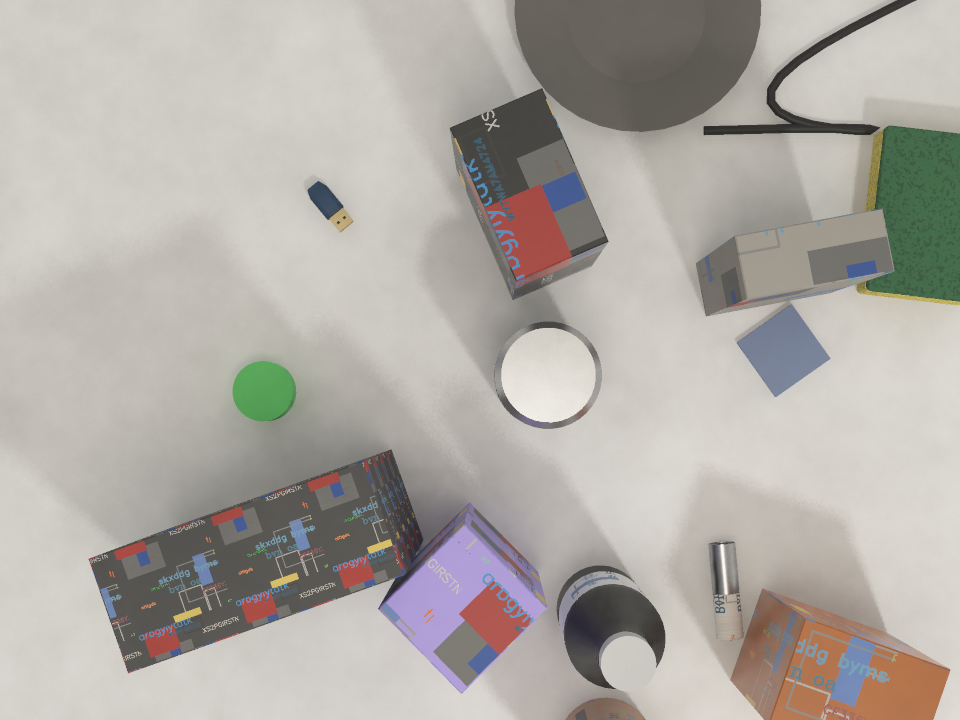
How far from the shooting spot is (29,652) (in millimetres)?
1091

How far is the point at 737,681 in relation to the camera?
3.478 ft

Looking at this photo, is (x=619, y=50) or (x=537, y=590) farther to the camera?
(x=619, y=50)

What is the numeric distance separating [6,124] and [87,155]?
0.061m

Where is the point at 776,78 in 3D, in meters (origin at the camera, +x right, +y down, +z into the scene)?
(0.204, -0.194, 1.092)

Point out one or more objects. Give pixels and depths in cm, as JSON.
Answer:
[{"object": "cylinder", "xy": [264, 391], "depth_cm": 107.5}, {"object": "can", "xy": [548, 375], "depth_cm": 97.1}]

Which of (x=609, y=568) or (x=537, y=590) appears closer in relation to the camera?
(x=537, y=590)

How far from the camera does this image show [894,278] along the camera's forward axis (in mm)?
1059

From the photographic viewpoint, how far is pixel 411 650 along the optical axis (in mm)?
1089

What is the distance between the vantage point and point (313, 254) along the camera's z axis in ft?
3.601

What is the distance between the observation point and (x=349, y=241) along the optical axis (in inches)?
43.21

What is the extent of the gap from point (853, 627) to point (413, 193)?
412mm

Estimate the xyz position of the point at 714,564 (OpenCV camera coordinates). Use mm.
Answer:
(159, 138, 1074)

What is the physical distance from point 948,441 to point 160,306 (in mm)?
550

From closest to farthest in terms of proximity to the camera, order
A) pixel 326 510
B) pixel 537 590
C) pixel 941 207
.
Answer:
pixel 326 510 < pixel 537 590 < pixel 941 207

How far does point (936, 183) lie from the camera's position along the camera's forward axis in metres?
1.060

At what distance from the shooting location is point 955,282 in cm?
105.8

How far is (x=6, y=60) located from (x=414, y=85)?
0.284 metres
